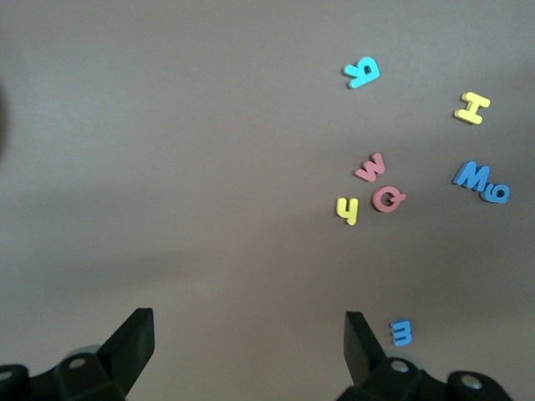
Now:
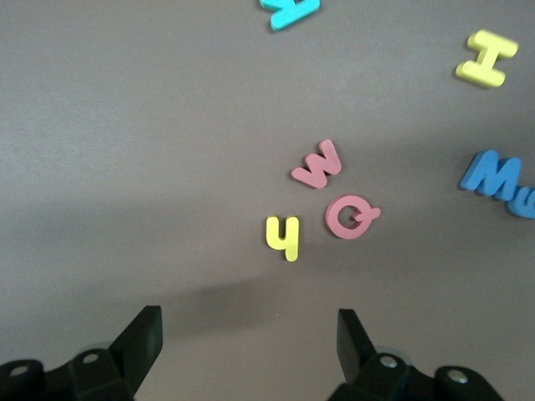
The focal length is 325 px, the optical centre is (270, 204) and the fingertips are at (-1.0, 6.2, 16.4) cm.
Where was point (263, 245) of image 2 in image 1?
[334, 215]
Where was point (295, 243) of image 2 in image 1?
[355, 214]
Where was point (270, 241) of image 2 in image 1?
[339, 212]
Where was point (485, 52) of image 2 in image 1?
[471, 104]
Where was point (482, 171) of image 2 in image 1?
[466, 173]
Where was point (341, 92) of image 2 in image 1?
[387, 125]
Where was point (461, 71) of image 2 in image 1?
[457, 114]
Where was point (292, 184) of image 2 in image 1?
[355, 178]
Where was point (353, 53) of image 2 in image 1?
[395, 102]
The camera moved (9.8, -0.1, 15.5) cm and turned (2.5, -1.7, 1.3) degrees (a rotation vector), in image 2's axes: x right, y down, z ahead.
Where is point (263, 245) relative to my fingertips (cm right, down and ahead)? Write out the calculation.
Match in image 1: (334, 215)
Lens distortion: small
Corrected for the turn = (334, 215) rotated by (-2.5, 1.7, -1.3) degrees = (345, 228)
Shift in x = 345 - 263 = 82 px
Pixels from centre = 345 - 270 = 75 px
Depth = (focal length × move right - pixels from centre × move ahead) / shift = (325 × 9.8 - 75 × 15.5) / 82 = (3185 - 1162.5) / 82 = 2022.5 / 82 = 24.7 cm
Right of the camera = (x - centre x) × depth / focal length = (263 - 270) × 24.7 / 325 = -0.5 cm
Down from the camera = (y - centre y) × depth / focal length = (245 - 204) × 24.7 / 325 = 3.1 cm
Offset = (right, down, depth) - fingertips = (-0.5, 3.1, 24.7) - (-1.0, 6.2, 16.4) = (0.5, -3.1, 8.3) cm
Would closing now pinch that exact spot? no
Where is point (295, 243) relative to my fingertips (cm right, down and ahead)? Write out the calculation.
Match in image 1: (355, 214)
Lens distortion: small
Corrected for the turn = (355, 214) rotated by (-2.5, 1.7, -1.3) degrees = (366, 226)
Shift in x = 366 - 295 = 71 px
Pixels from centre = 366 - 270 = 96 px
Depth = (focal length × move right - pixels from centre × move ahead) / shift = (325 × 9.8 - 96 × 15.5) / 71 = (3185 - 1488) / 71 = 1697 / 71 = 23.9 cm
Right of the camera = (x - centre x) × depth / focal length = (295 - 270) × 23.9 / 325 = 1.8 cm
Down from the camera = (y - centre y) × depth / focal length = (243 - 204) × 23.9 / 325 = 2.9 cm
Offset = (right, down, depth) - fingertips = (1.8, 2.9, 23.9) - (-1.0, 6.2, 16.4) = (2.8, -3.3, 7.5) cm
Would closing now pinch that exact spot? no
